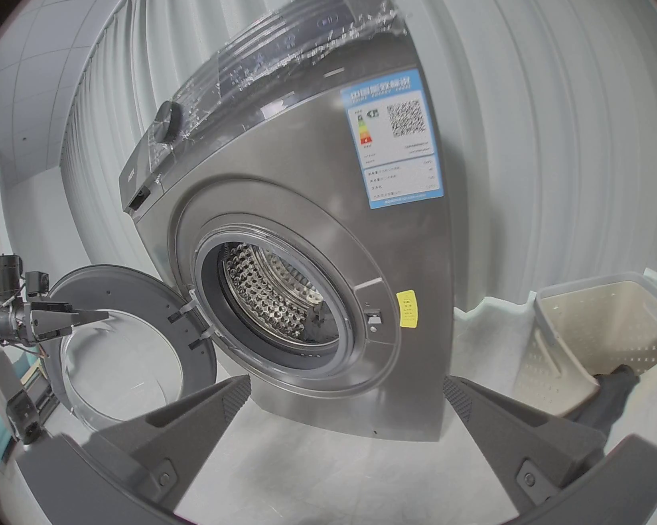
Let me know the depth of the drum at column 277, row 293. 0.608 m
Depth estimate for the spot at column 210, row 267, please. 0.377 m
How far are the spot at column 513, row 172 and the drum at column 277, row 293 from each other? 0.877 m
Farther one, the spot at column 513, row 172 or the spot at column 320, row 275? the spot at column 513, row 172
How much farther into the scene does the spot at column 478, row 312 lie than the spot at column 366, row 243? 0.540 m
Which is at a greater distance from the camera, the spot at column 472, row 104 or the spot at column 388, row 378? the spot at column 472, row 104
How far is the spot at column 210, row 267 from the spot at column 478, row 312? 0.979 m
